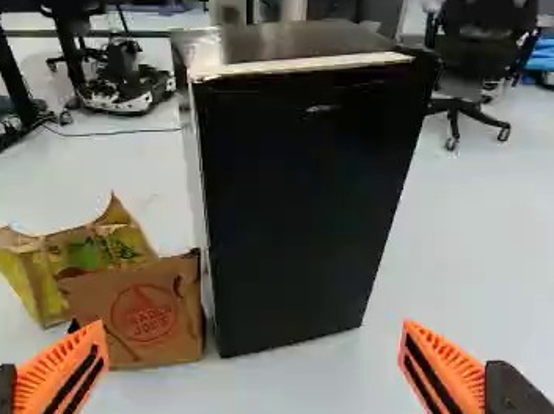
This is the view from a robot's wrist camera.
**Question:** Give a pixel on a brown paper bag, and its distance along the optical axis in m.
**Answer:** (134,314), 0.95 m

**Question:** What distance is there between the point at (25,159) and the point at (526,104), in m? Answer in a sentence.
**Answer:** A straight line from the point at (25,159) to the point at (526,104) would be 3.22 m long.

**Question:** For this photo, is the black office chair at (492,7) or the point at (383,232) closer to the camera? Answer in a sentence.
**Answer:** Comparing the black office chair at (492,7) and the point at (383,232), the smaller distance from the camera belongs to the point at (383,232).

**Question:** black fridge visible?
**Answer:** yes

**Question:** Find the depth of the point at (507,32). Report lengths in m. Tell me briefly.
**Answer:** The depth of the point at (507,32) is 2.08 m.

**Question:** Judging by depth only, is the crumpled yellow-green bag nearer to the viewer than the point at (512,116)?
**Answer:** yes

